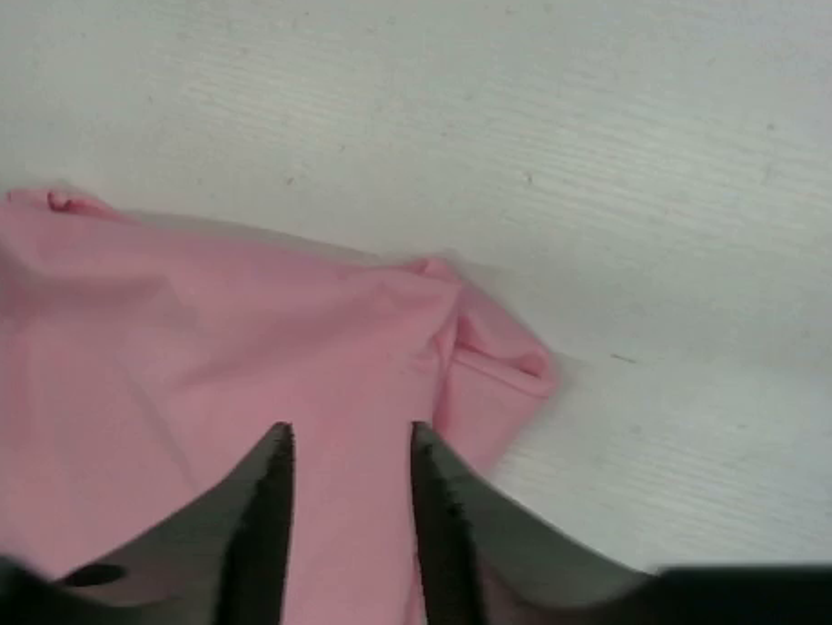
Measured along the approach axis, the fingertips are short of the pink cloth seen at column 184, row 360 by 0.115 m.
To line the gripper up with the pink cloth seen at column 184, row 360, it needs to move 0.078 m to the left.
